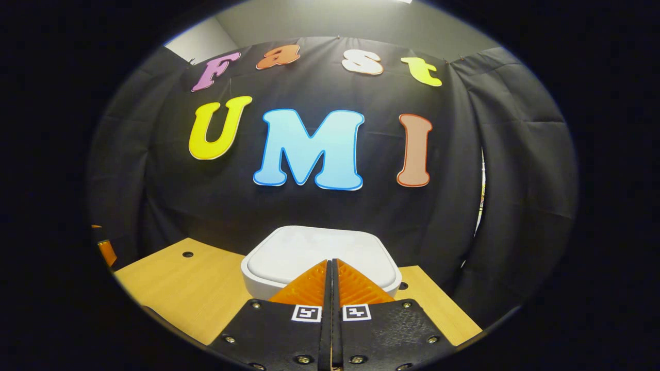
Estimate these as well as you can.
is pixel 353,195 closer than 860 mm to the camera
yes

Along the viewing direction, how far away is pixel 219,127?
about 479 mm

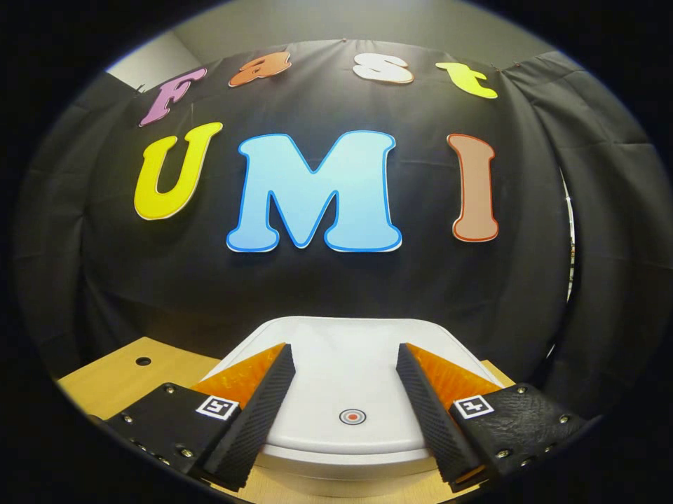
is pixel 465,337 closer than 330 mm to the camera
no

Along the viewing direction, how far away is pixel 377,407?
about 106 mm

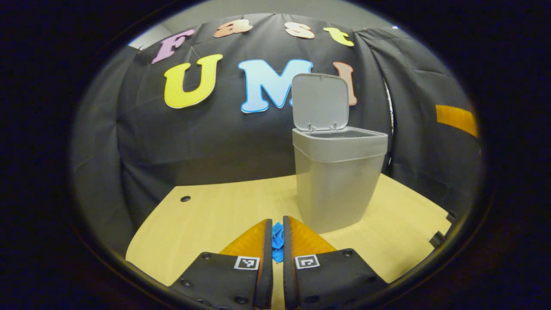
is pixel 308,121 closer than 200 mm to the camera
no

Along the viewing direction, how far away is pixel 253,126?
about 635 mm

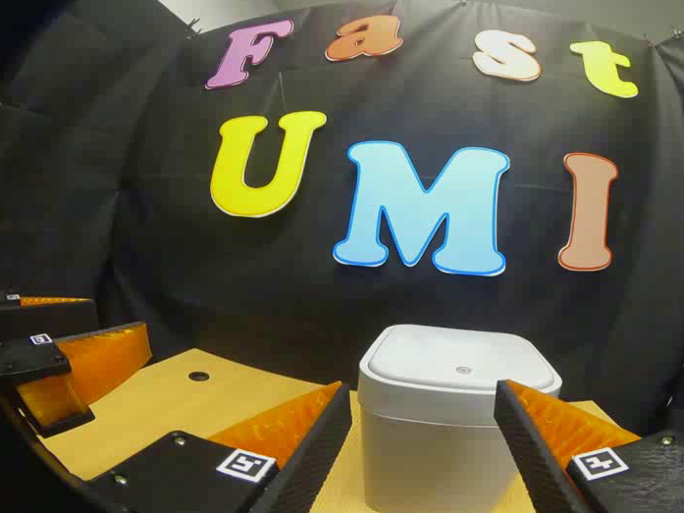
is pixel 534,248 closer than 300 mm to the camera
no

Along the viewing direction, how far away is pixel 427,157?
about 603 mm

